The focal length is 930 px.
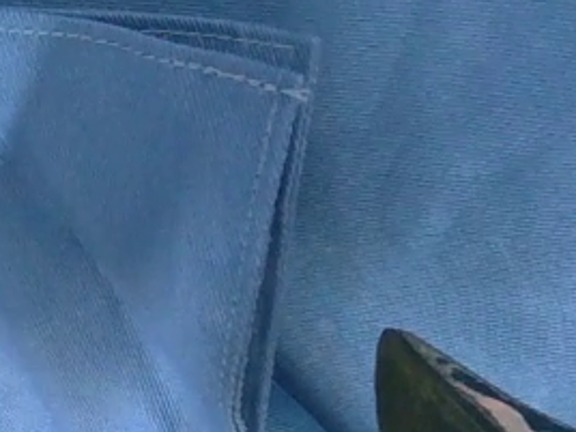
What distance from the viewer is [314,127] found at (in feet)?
0.501

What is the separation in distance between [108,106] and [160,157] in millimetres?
11

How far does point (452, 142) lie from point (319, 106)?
0.022 metres

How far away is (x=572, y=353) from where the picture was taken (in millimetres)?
163

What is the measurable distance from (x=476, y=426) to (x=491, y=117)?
59 millimetres

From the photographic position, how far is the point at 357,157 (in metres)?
0.154

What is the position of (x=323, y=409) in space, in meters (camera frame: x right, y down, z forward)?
(0.006, 0.036, 0.172)

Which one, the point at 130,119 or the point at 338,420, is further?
the point at 338,420

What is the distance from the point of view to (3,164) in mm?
142

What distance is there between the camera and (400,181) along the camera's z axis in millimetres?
155

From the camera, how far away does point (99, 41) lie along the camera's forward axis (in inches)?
5.10

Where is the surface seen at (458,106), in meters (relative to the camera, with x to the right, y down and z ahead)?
(0.026, -0.017, 0.149)

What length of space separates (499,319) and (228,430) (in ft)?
0.162

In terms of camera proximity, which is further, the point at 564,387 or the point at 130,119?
the point at 564,387

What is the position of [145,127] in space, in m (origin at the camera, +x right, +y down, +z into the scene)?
(-0.021, -0.013, 0.133)

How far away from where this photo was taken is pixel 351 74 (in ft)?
0.489

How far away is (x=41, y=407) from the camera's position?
16.0cm

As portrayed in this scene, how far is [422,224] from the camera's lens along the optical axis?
157 mm

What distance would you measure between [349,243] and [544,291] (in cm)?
3.3
